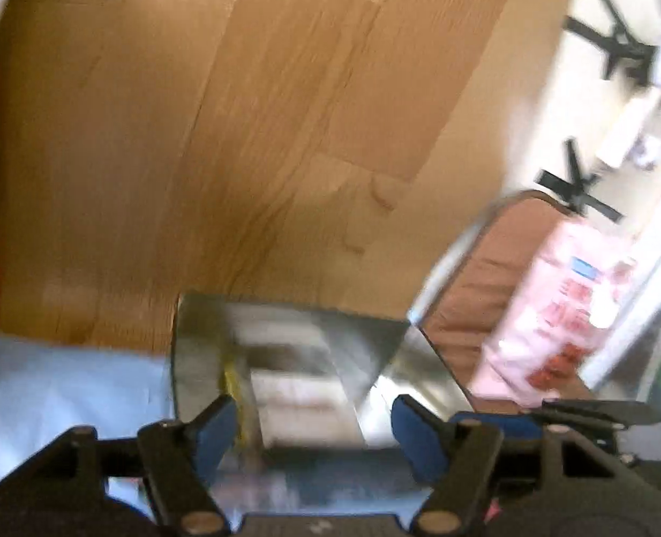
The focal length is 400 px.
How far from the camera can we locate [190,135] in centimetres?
25.7

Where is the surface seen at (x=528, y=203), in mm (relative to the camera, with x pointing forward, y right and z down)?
(391, 214, -74)

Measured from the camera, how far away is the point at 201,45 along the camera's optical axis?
222 mm

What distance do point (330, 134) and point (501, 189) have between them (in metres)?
0.201

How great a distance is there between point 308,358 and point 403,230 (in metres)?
0.165

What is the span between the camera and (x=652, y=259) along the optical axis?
524 mm

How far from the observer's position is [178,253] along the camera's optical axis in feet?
1.015

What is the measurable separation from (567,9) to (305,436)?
42.2 centimetres

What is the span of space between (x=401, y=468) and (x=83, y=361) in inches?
9.87

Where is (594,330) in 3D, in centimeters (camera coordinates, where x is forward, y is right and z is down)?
(39.9, 31.8, 6.5)

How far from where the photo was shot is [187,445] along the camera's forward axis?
0.090 m

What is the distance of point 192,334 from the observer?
0.232 meters

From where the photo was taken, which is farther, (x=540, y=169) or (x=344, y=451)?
(x=540, y=169)

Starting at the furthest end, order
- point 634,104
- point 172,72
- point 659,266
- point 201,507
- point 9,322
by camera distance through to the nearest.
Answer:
point 659,266 → point 634,104 → point 9,322 → point 172,72 → point 201,507

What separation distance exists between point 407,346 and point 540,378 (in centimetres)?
22.2

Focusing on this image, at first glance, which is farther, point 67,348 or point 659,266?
point 659,266

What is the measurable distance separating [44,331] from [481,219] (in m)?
0.428

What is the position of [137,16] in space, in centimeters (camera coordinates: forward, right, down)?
(19.7, -12.0, -16.6)

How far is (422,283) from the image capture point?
430mm

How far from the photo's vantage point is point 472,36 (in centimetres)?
25.9

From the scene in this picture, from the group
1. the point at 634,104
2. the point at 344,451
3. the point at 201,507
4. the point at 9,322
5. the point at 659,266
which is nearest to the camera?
the point at 201,507

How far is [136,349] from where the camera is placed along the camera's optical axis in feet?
0.990

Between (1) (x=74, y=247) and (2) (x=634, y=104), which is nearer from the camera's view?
(1) (x=74, y=247)
